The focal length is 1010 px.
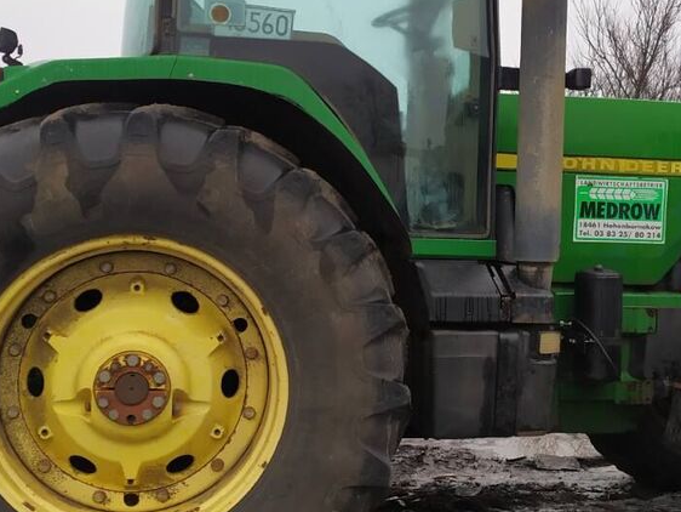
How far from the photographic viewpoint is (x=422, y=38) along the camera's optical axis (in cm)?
330

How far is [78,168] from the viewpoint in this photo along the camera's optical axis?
2644mm

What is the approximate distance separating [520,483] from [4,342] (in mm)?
2784

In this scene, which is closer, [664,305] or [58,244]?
[58,244]

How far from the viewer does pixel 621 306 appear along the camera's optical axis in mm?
3477

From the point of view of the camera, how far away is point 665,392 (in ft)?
11.6

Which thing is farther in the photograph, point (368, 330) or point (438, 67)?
point (438, 67)

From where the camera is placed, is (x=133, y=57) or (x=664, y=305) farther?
(x=664, y=305)

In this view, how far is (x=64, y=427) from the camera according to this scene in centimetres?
277

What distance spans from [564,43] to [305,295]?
118cm

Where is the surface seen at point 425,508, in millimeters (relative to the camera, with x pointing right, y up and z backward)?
(364, -1070, -4242)

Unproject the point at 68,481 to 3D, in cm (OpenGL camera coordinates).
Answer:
(-73, -61, -279)

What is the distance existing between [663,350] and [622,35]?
15977 millimetres

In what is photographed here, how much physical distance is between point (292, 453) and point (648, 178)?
1.83 m

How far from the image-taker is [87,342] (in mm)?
2780

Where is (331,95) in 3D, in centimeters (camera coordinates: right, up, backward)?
(-3, 51, -321)

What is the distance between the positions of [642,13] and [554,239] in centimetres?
1653

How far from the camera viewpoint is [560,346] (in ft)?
11.2

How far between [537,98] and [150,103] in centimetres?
118

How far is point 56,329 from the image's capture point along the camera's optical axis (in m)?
2.81

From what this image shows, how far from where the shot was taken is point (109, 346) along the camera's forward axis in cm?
276
